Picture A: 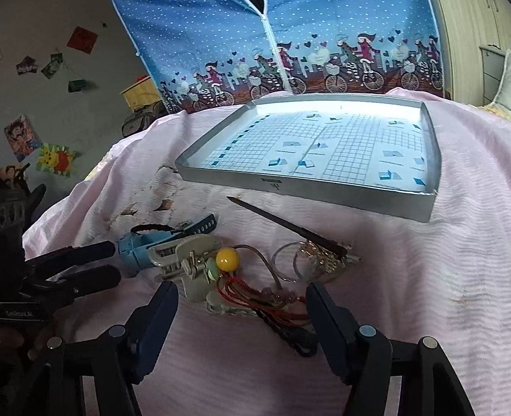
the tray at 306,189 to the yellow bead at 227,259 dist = 108 mm
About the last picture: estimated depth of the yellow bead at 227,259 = 158 mm
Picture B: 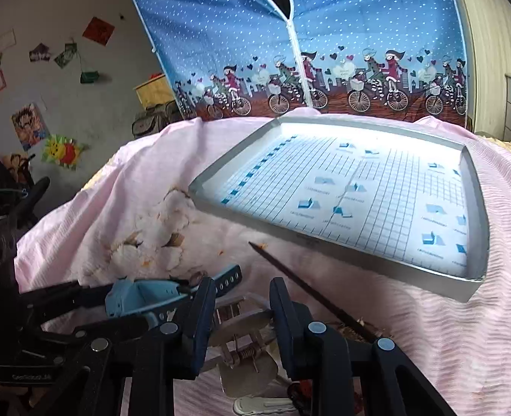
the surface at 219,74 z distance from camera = 987 mm
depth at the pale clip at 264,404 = 101 mm
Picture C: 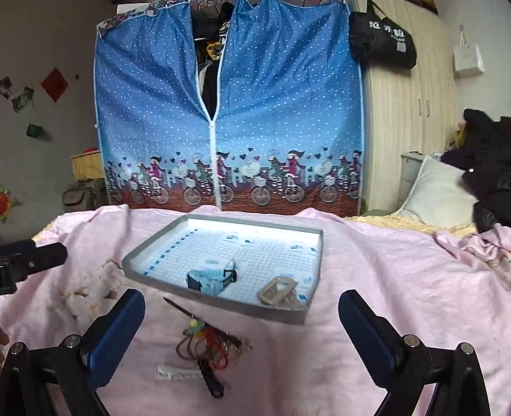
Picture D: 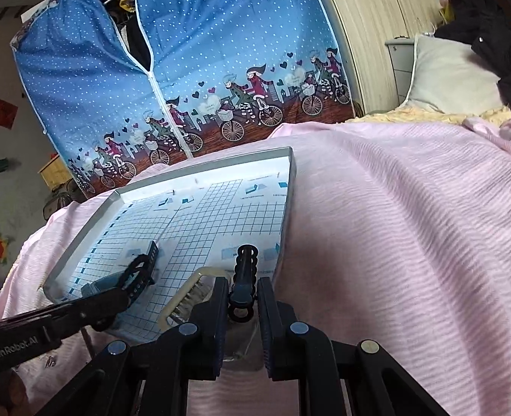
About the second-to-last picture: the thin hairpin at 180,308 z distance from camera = 314 mm
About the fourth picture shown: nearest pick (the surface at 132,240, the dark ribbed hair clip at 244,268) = the dark ribbed hair clip at 244,268
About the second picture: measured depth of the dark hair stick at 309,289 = 178 mm
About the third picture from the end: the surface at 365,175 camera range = 274 mm
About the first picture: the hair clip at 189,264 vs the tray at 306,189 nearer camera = the hair clip
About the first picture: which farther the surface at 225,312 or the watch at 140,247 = the watch at 140,247
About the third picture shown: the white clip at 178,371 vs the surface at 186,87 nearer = the white clip at 178,371
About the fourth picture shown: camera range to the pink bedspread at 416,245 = 140 mm
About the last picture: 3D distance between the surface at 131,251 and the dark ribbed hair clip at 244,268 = 212 mm
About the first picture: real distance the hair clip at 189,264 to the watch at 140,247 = 68 mm
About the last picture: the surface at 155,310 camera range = 183 mm
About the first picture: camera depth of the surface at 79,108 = 1596 mm
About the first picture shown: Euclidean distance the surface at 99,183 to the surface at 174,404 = 440 mm
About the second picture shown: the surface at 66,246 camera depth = 265 mm
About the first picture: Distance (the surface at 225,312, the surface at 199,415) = 73 mm
